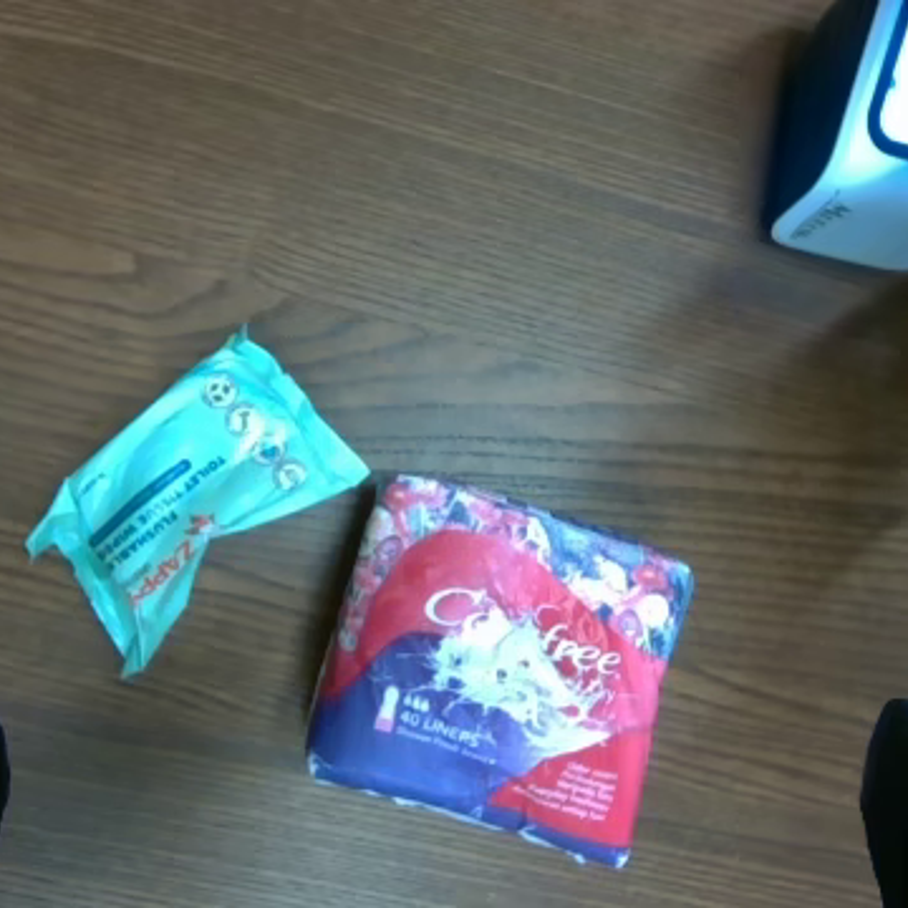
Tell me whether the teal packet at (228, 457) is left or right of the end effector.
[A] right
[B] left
B
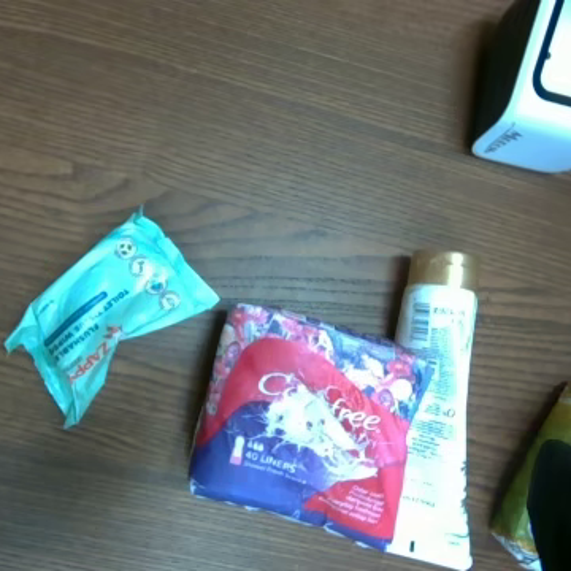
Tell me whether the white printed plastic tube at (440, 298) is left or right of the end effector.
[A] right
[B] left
A
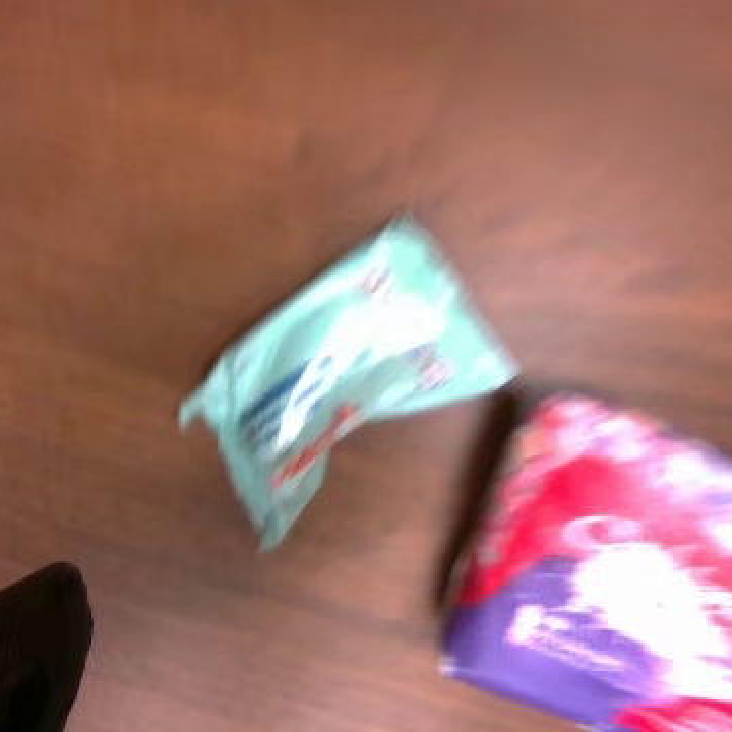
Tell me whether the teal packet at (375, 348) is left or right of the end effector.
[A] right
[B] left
B
